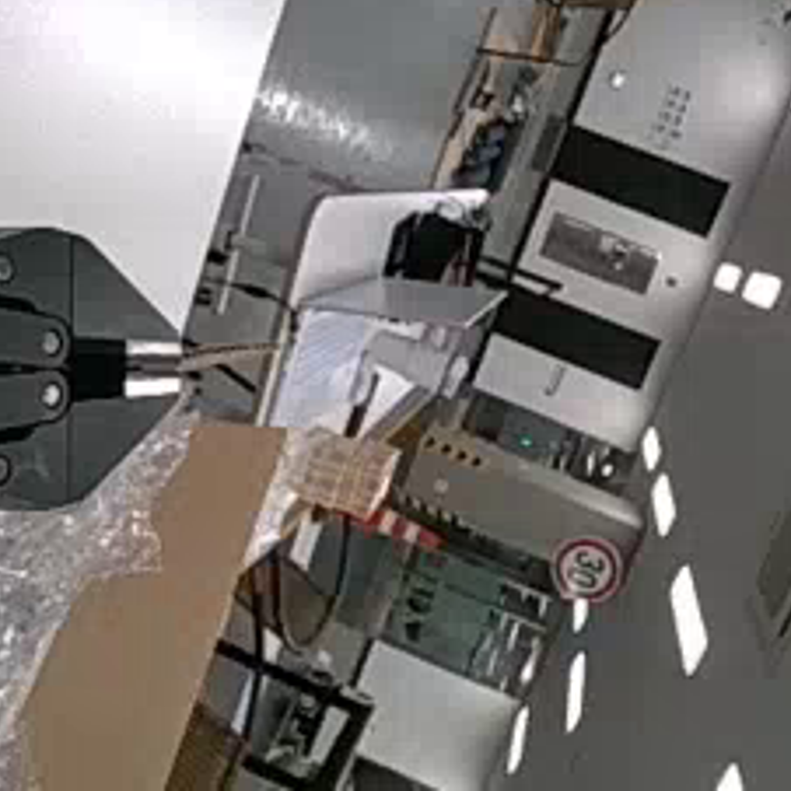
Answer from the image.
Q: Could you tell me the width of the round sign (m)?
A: 0.4
